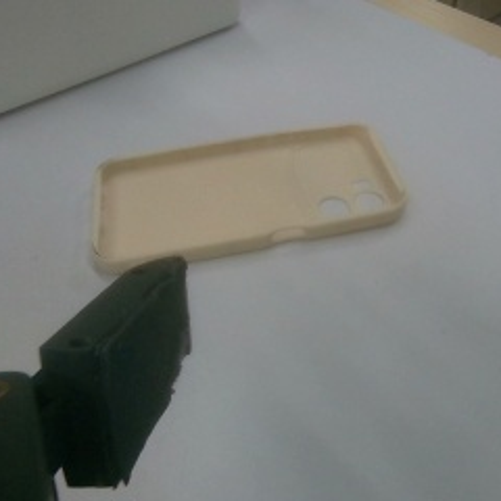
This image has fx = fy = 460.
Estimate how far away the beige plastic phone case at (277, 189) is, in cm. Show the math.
True size: about 17.1 cm
Edges: (95, 220), (393, 170)
Apparent size = sqrt((393 - 95)^2 + (220 - 170)^2) = 302 px
Depth = focal length * true size / apparent size = 460 * 17.1 / 302 = 26.0 cm
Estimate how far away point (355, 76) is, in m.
0.345
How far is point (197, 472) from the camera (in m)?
0.171
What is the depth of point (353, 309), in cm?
21.7
